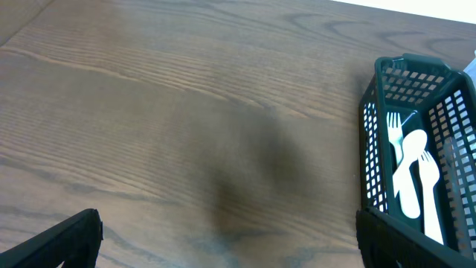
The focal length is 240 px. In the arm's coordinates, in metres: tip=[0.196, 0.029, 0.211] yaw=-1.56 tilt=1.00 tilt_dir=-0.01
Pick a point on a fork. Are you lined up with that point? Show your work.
Fork: pixel (427, 164)
Going straight down, the gripper lands at: (231, 259)
Gap right in the image ≈ 0.271 m
Gap up in the image ≈ 0.120 m
Image right, in the arm's axes = (cos(yaw), sin(yaw)) = (cos(-1.56), sin(-1.56)) = (0.011, -1.000)
Image up, in the arm's axes = (-sin(yaw), cos(yaw)) = (1.000, 0.011)
Move = gap right × image right + gap up × image up = 0.271 × (0.011, -1.000) + 0.120 × (1.000, 0.011) = (0.123, -0.270) m
Goal = tip + move = (0.196, 0.029) + (0.123, -0.270) = (0.319, -0.241) m
Distance to move = √(0.123² + (-0.270)²) = 0.297 m
Lined up (within 0.02 m)? 0.297 ≥ 0.02, so no
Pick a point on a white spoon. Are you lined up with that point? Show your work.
White spoon: pixel (413, 144)
Going straight down, the gripper lands at: (231, 259)
Gap right in the image ≈ 0.262 m
Gap up in the image ≈ 0.151 m
Image right, in the arm's axes = (cos(yaw), sin(yaw)) = (cos(-1.56), sin(-1.56)) = (0.011, -1.000)
Image up, in the arm's axes = (-sin(yaw), cos(yaw)) = (1.000, 0.011)
Move = gap right × image right + gap up × image up = 0.262 × (0.011, -1.000) + 0.151 × (1.000, 0.011) = (0.154, -0.260) m
Goal = tip + move = (0.196, 0.029) + (0.154, -0.260) = (0.350, -0.231) m
Distance to move = √(0.154² + (-0.260)²) = 0.302 m
Lined up (within 0.02 m)? 0.302 ≥ 0.02, so no
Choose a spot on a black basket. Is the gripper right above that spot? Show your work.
Black basket: pixel (417, 88)
Going straight down, the gripper lands at: (231, 259)
Gap right in the image ≈ 0.279 m
Gap up in the image ≈ 0.232 m
Image right, in the arm's axes = (cos(yaw), sin(yaw)) = (cos(-1.56), sin(-1.56)) = (0.011, -1.000)
Image up, in the arm's axes = (-sin(yaw), cos(yaw)) = (1.000, 0.011)
Move = gap right × image right + gap up × image up = 0.279 × (0.011, -1.000) + 0.232 × (1.000, 0.011) = (0.235, -0.276) m
Goal = tip + move = (0.196, 0.029) + (0.235, -0.276) = (0.431, -0.247) m
Distance to move = √(0.235² + (-0.276)²) = 0.362 m
Lined up (within 0.02 m)? 0.362 ≥ 0.02, so no
